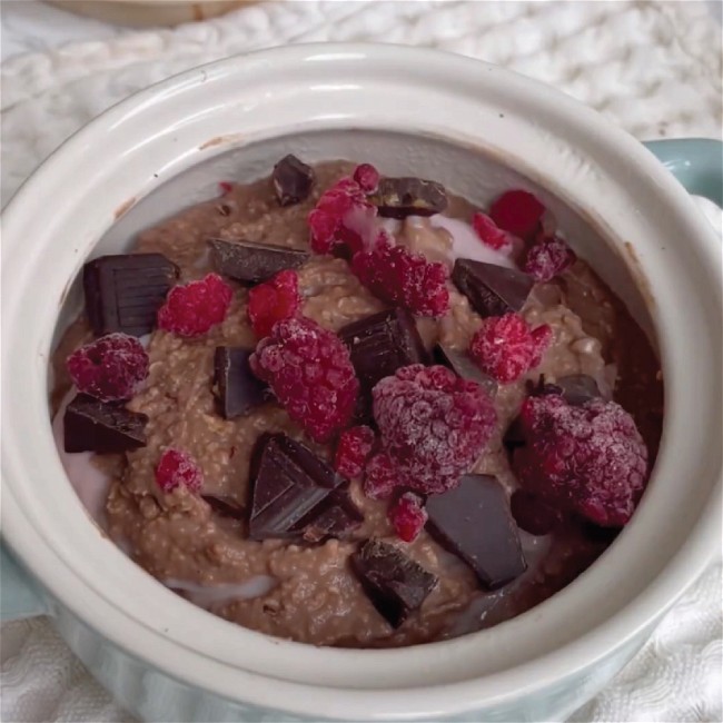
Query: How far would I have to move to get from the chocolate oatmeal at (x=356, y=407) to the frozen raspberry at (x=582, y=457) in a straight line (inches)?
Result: 1.5
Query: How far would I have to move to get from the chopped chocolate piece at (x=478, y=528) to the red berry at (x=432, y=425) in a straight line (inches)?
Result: 0.8
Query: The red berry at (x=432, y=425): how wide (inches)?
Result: 0.8
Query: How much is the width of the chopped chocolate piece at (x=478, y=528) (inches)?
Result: 0.5
